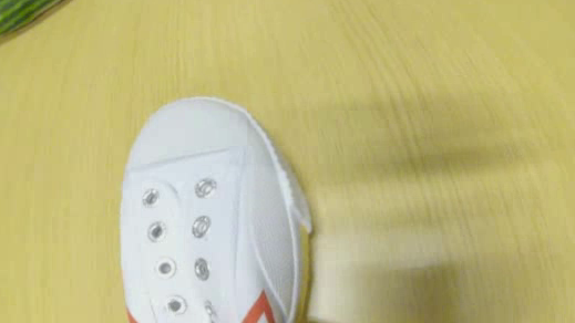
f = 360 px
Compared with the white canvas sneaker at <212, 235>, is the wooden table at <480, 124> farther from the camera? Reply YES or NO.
YES
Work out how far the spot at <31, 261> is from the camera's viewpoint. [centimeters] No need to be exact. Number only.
21
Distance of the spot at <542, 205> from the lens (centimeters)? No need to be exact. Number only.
15
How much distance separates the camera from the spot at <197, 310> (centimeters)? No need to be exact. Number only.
12
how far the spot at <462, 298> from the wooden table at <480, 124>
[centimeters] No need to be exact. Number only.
11
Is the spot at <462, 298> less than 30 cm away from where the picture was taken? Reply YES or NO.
YES
